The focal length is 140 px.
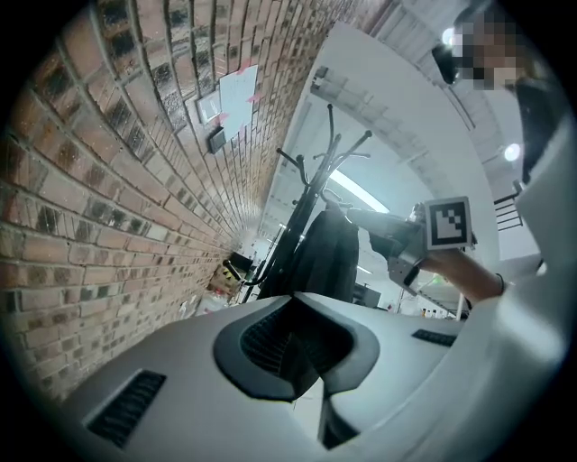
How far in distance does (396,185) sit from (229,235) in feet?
7.768

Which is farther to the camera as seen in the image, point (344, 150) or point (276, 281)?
point (344, 150)

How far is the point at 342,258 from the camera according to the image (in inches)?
9.56

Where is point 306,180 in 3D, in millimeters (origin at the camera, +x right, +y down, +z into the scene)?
(54, -149, 382)

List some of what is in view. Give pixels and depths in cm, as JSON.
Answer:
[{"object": "backpack", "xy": [325, 257], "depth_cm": 24.9}]

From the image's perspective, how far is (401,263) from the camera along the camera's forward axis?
0.583 feet

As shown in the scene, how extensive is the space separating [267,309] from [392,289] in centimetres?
510.6

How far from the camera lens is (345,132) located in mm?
1370

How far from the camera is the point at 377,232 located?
20.1cm

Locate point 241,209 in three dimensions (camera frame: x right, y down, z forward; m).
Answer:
(-0.511, -0.227, 1.413)

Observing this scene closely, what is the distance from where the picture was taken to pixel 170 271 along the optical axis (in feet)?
1.950

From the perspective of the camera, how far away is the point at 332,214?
0.291 metres

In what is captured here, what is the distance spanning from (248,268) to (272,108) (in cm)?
217.3

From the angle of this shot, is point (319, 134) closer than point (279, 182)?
Yes

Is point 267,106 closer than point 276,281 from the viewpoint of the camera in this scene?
No

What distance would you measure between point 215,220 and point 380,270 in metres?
5.088

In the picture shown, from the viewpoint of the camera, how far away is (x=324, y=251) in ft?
0.835

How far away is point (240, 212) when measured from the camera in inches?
56.23
